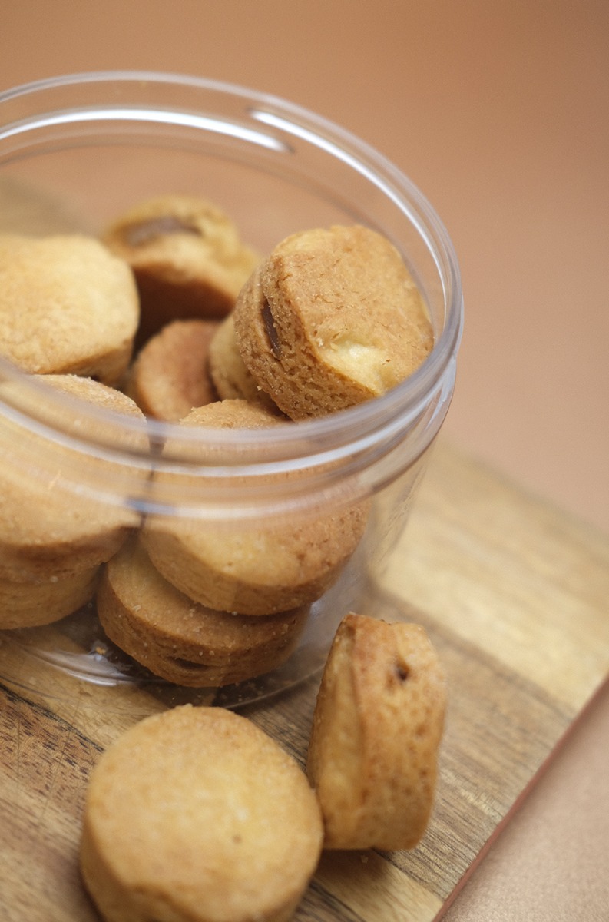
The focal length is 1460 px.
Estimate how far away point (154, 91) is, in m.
0.333
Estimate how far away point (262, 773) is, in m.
0.252
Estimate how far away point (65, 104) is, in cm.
32.7
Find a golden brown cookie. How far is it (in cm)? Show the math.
Location: (377, 734)
Edge pixels: (369, 847), (384, 622)
Apparent size = √((384 - 369)² + (847 - 622)²) = 225 px
True size ≈ 3.9 cm
Distance from the camera = focal length × true size / apparent size = 1460 × 3.9 / 225 = 25.3 cm
